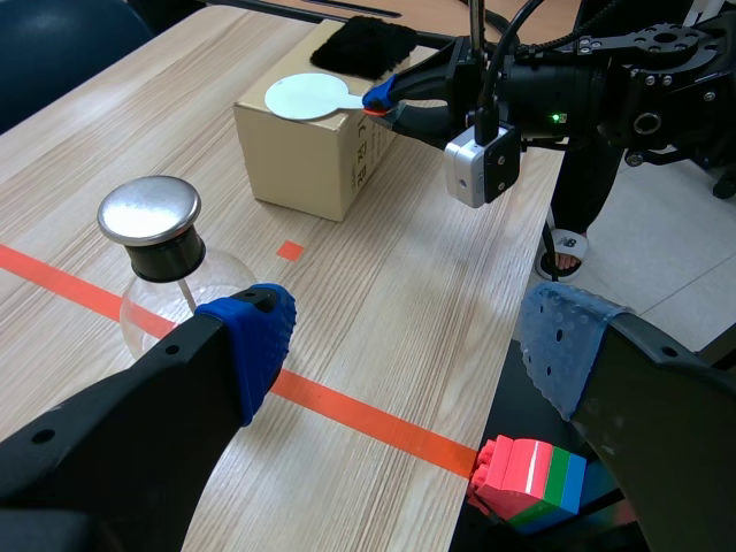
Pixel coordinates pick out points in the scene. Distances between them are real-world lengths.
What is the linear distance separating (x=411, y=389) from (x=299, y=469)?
0.316ft

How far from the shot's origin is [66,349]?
34.8cm

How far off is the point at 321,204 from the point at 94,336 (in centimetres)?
22.0

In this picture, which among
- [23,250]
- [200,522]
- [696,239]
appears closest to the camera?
[200,522]

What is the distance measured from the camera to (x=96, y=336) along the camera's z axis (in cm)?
35.6

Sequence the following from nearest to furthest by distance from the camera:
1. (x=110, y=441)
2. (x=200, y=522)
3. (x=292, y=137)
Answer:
(x=110, y=441), (x=200, y=522), (x=292, y=137)

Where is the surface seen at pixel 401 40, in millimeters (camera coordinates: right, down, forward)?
(29, -233, 427)

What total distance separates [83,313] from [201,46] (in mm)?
456

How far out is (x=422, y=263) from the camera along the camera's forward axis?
1.334 feet

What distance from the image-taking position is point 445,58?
302 mm

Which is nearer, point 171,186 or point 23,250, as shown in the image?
point 171,186

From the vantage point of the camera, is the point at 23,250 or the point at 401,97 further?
the point at 23,250

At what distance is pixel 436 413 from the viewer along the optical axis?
0.324 meters

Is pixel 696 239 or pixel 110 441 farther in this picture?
pixel 696 239

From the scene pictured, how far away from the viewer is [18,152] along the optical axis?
1.618 ft

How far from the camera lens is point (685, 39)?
261mm

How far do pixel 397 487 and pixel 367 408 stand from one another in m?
0.057

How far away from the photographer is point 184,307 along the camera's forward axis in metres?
0.265

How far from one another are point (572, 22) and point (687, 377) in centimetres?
80.4

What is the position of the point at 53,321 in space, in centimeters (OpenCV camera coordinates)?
(-25.8, 3.0, 36.3)

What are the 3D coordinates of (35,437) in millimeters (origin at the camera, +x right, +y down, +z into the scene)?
(-49, 22, 65)

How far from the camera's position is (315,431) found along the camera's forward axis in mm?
314

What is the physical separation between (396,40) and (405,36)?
0.015 meters
